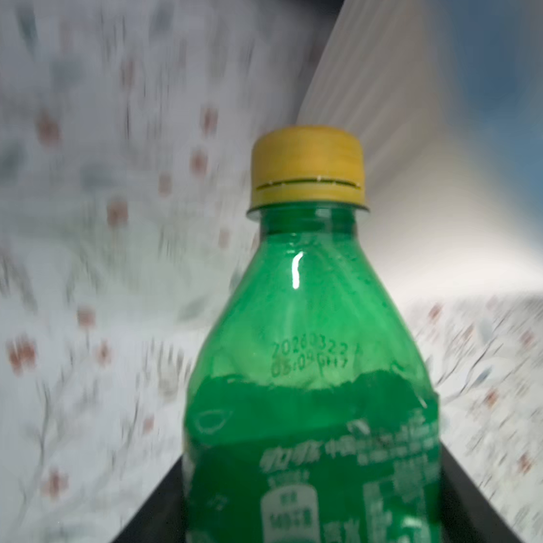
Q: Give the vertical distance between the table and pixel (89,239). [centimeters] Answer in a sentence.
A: It's 0.0 cm up.
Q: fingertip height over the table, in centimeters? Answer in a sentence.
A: I'd estimate 17.7 cm.
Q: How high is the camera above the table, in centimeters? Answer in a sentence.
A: The camera is at 27.3 cm.
